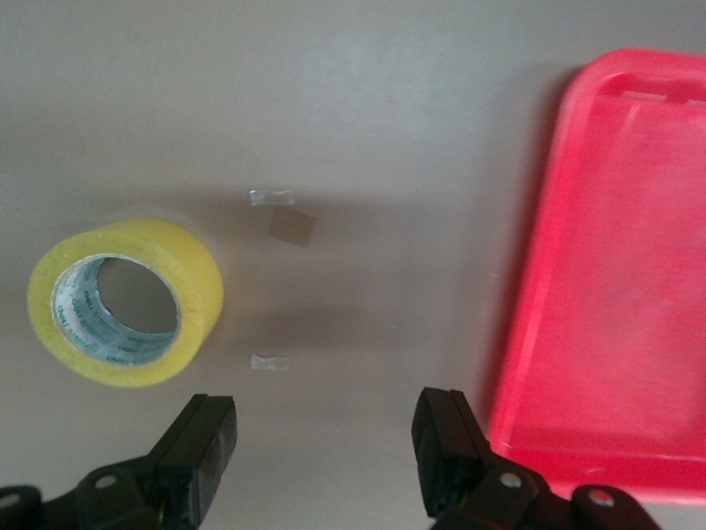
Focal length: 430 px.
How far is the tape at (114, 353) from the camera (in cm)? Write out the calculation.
True size ≈ 10.6 cm
Edge pixels: (104, 227), (152, 384)
Size in pixels = √((152 - 104)² + (384 - 227)²) = 164 px
Distance from the camera = focal length × true size / size in pixels = 430 × 10.6 / 164 = 27.8 cm
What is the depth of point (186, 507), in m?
0.111
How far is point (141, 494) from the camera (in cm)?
10.0
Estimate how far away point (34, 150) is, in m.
0.286
